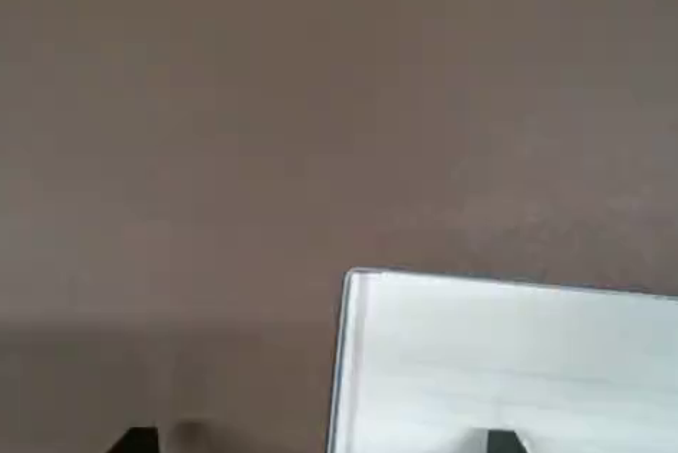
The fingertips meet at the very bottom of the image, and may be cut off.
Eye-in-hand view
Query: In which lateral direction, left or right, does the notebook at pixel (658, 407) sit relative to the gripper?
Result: Easy: right.
